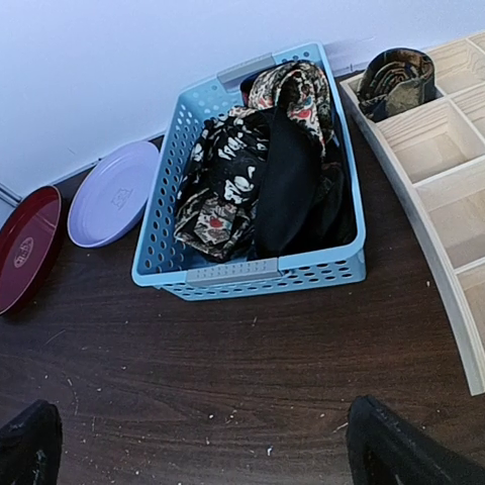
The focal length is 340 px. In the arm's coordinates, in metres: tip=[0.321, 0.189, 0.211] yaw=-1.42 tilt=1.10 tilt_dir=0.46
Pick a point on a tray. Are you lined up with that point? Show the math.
Tray: at (447, 154)
Spot straight below the gripper: (334, 428)
Gap right in the picture ~ 0.177 m
Gap up in the picture ~ 0.222 m
Picture right, in the arm's axes = (cos(yaw), sin(yaw)) = (cos(-1.42), sin(-1.42)) = (0.150, -0.989)
Picture up, in the arm's axes = (-sin(yaw), cos(yaw)) = (0.989, 0.150)
Move = gap right * picture right + gap up * picture up = 0.177 * (0.150, -0.989) + 0.222 * (0.989, 0.150) = (0.246, -0.142) m
Target = tip + move = (0.321, 0.189) + (0.246, -0.142) = (0.567, 0.047) m
Length of the move = sqrt(0.246**2 + (-0.142)**2) = 0.284 m
Lined up (within 0.02 m)? 0.284 >= 0.02, so no
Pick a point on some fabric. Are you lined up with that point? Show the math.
Fabric: at (401, 86)
Spot straight below the gripper: (334, 428)
Gap right in the picture ~ 0.148 m
Gap up in the picture ~ 0.253 m
Picture right, in the arm's axes = (cos(yaw), sin(yaw)) = (cos(-1.42), sin(-1.42)) = (0.150, -0.989)
Picture up, in the arm's axes = (-sin(yaw), cos(yaw)) = (0.989, 0.150)
Move = gap right * picture right + gap up * picture up = 0.148 * (0.150, -0.989) + 0.253 * (0.989, 0.150) = (0.272, -0.108) m
Target = tip + move = (0.321, 0.189) + (0.272, -0.108) = (0.593, 0.081) m
Length of the move = sqrt(0.272**2 + (-0.108)**2) = 0.293 m
Lined up (within 0.02 m)? 0.293 >= 0.02, so no
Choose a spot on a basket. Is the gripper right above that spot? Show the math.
Basket: at (212, 98)
Spot straight below the gripper: (334, 428)
Gap right in the picture ~ -0.059 m
Gap up in the picture ~ 0.405 m
Picture right, in the arm's axes = (cos(yaw), sin(yaw)) = (cos(-1.42), sin(-1.42)) = (0.150, -0.989)
Picture up, in the arm's axes = (-sin(yaw), cos(yaw)) = (0.989, 0.150)
Move = gap right * picture right + gap up * picture up = -0.059 * (0.150, -0.989) + 0.405 * (0.989, 0.150) = (0.392, 0.119) m
Target = tip + move = (0.321, 0.189) + (0.392, 0.119) = (0.713, 0.308) m
Length of the move = sqrt(0.392**2 + 0.119**2) = 0.410 m
Lined up (within 0.02 m)? 0.410 >= 0.02, so no
